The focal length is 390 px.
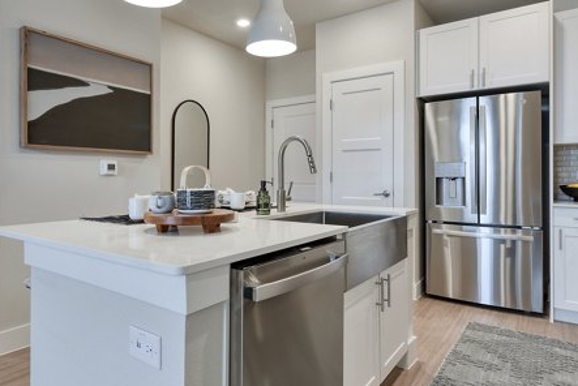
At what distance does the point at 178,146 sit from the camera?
4159mm

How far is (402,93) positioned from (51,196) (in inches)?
118

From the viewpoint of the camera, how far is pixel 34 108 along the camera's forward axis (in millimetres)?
2542

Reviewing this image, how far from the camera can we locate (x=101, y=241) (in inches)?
48.0

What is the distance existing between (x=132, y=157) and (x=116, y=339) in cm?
229

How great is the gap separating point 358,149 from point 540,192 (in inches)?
62.9

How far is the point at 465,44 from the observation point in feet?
11.1

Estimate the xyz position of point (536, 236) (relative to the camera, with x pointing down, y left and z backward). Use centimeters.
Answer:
(35, -198, -314)

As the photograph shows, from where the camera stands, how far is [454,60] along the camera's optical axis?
3.43m

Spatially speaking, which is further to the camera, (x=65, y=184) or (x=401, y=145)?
(x=401, y=145)

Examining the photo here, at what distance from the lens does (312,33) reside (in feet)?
14.5

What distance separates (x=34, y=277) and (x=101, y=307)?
1.48 feet

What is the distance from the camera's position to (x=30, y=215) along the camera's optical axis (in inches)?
102

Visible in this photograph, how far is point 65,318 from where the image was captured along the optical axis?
136 centimetres

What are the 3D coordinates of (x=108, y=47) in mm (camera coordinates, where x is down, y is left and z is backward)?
(-1121, 1385, -2961)

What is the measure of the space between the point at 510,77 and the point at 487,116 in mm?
370

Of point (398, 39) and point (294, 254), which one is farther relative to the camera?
point (398, 39)

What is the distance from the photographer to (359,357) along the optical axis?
1763mm

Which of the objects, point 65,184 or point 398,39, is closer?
point 65,184

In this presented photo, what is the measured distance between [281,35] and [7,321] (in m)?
2.46

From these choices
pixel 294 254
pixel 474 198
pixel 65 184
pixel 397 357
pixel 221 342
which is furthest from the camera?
pixel 474 198

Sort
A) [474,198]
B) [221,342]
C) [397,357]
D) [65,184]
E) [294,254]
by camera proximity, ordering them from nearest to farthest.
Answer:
[221,342]
[294,254]
[397,357]
[65,184]
[474,198]

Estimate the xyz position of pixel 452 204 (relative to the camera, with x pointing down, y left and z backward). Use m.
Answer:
(0.10, -1.45, -3.49)
